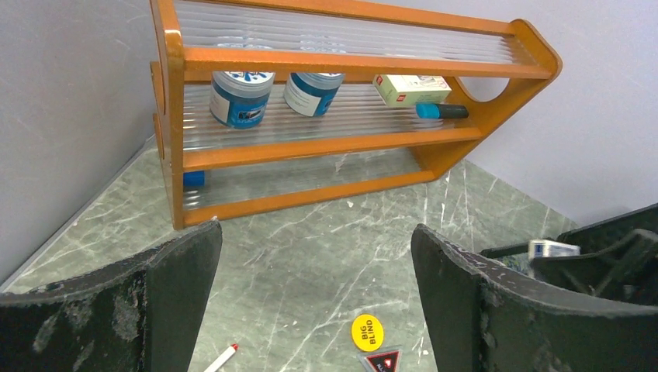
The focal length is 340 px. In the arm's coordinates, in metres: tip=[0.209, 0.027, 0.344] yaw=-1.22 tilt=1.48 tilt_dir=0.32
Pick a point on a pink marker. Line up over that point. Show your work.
Pink marker: at (229, 352)
Where the gripper would land: (222, 343)
Error right in the picture ≈ 0.009 m
Error up in the picture ≈ -0.011 m
Picture right, in the arm's axes = (cos(yaw), sin(yaw)) = (cos(-1.22), sin(-1.22)) = (0.344, -0.939)
Picture up, in the arm's axes = (-sin(yaw), cos(yaw)) = (0.939, 0.344)
Move = error right · picture right + error up · picture up = 0.009 · (0.344, -0.939) + (-0.011) · (0.939, 0.344) = (-0.007, -0.012) m
Goal = tip + move = (0.209, 0.027) + (-0.007, -0.012) = (0.202, 0.015) m
Length of the move = √((-0.007)² + (-0.012)²) = 0.014 m
Lined up to begin with (within 0.02 m)? 0.014 < 0.02, so yes
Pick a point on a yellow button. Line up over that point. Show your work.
Yellow button: at (366, 325)
Where the gripper would land: (222, 343)
Error right in the picture ≈ 0.195 m
Error up in the picture ≈ 0.036 m
Picture right, in the arm's axes = (cos(yaw), sin(yaw)) = (cos(-1.22), sin(-1.22)) = (0.344, -0.939)
Picture up, in the arm's axes = (-sin(yaw), cos(yaw)) = (0.939, 0.344)
Move = error right · picture right + error up · picture up = 0.195 · (0.344, -0.939) + 0.036 · (0.939, 0.344) = (0.101, -0.171) m
Goal = tip + move = (0.209, 0.027) + (0.101, -0.171) = (0.310, -0.144) m
Length of the move = √(0.101² + (-0.171)²) = 0.199 m
Lined up to begin with (within 0.02 m)? 0.199 ≥ 0.02, so no
